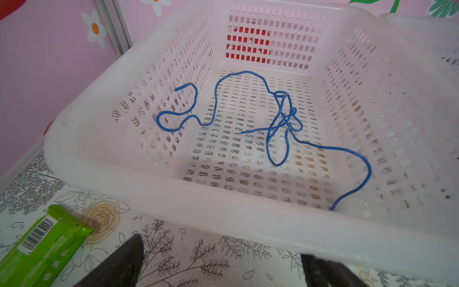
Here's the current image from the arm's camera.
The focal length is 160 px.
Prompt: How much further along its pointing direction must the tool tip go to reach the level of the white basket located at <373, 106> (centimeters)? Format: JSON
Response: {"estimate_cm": 11.6}

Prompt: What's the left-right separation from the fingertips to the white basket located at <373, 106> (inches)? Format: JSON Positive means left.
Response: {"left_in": -6.7}

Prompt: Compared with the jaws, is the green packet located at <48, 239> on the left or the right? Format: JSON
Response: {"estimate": "left"}

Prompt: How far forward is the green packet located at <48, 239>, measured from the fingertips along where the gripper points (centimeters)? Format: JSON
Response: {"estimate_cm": 2.9}

